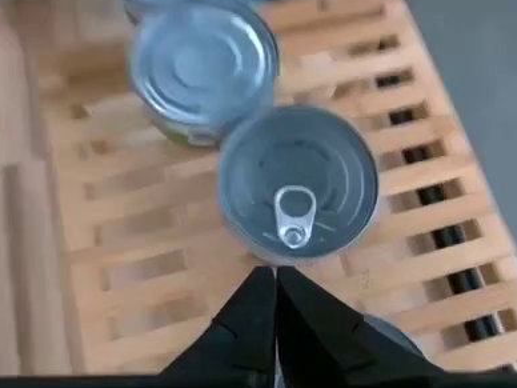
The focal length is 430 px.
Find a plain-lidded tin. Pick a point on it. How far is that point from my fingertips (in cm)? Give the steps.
Where the fingertips would meet: at (281, 284), depth ≈ 10.9 cm
Plain-lidded tin: at (205, 48), depth ≈ 24.4 cm
Ahead = object depth − fingertip depth = 24.4 − 10.9 = 13.5 cm
Right of the fingertips ≈ -3.0 cm
Down from the fingertips ≈ -11.0 cm
Straight-line distance = √(ahead² + right² + down²) = √(13.5² + (-3.0)² + (-11.0)²) = 17.7 cm
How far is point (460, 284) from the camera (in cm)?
24.7
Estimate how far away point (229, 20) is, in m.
0.249
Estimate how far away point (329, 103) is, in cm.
27.3
